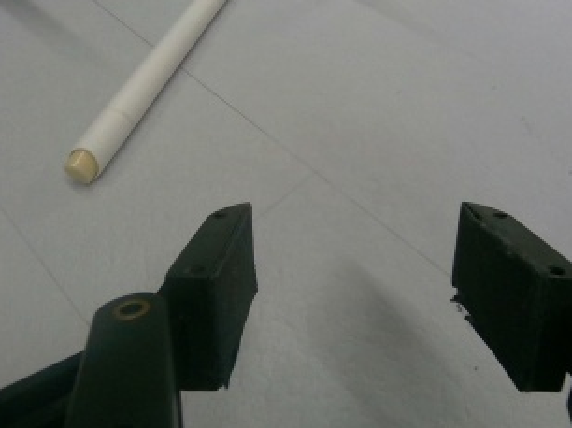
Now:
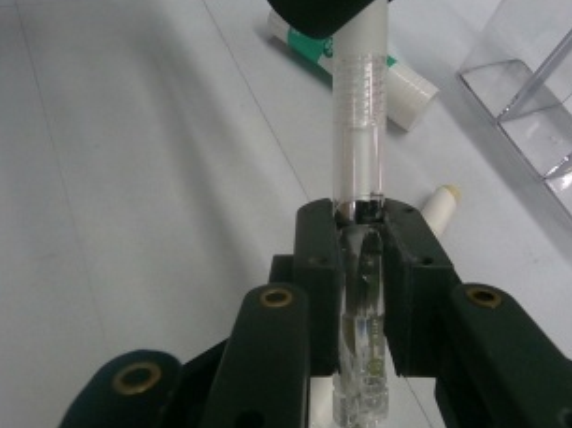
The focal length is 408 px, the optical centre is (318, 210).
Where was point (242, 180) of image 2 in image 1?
[47, 17]
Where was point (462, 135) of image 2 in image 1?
out of view
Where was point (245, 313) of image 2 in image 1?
on the gripper
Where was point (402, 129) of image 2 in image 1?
out of view
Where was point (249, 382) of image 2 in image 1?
on the gripper
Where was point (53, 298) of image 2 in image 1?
out of view
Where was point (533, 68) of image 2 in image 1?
out of view
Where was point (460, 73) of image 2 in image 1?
out of view
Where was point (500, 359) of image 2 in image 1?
on the gripper
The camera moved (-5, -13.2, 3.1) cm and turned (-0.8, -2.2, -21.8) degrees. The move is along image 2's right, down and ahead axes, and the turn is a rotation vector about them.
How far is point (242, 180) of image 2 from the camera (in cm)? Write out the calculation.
In image 1: (47, 17)
Lens distortion: small
Without the rotation = (47, 17) rotated by (0.8, 2.2, 21.8) degrees = (157, -69)
Parallax in y = -69 − 180 = -249 px
Pixels from centre = -69 − 210 = -279 px
Depth = (focal length × move down − pixels from centre × move ahead) / parallax = (408 × (-13.2) − (-279) × 3.1) / (-249) = (-5385.6 − (-864.9)) / (-249) = -4520.7 / (-249) = 18.2 cm
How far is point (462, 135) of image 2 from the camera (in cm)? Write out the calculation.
In image 1: out of view, so can't triangulate
Depth ≈ 22.1 cm
